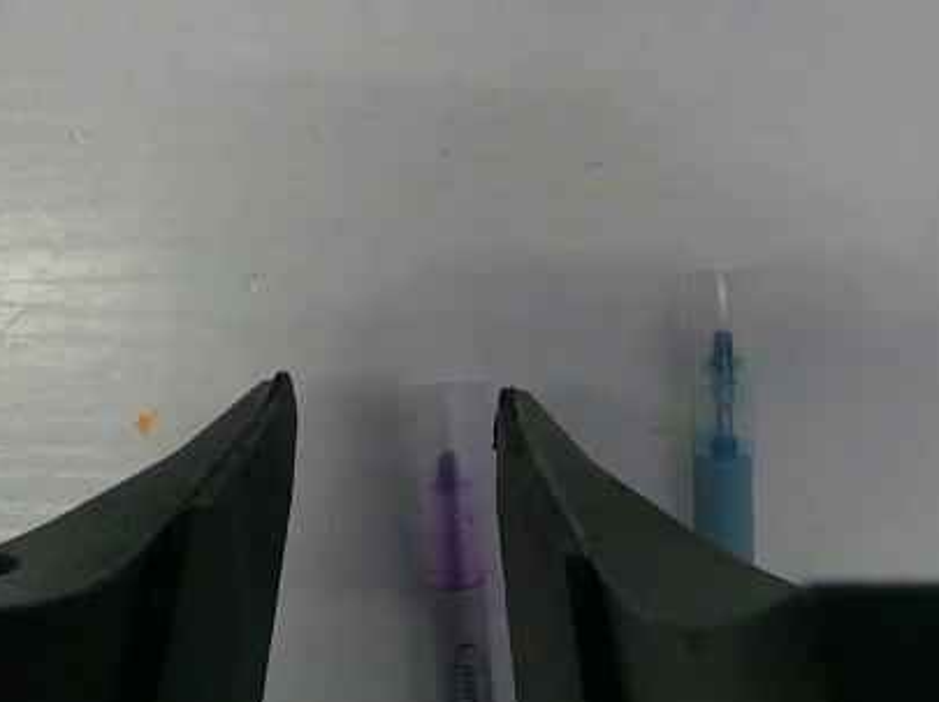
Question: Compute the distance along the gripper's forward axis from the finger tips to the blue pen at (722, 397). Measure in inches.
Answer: 1.0 inches

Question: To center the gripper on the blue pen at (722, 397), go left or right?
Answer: Right

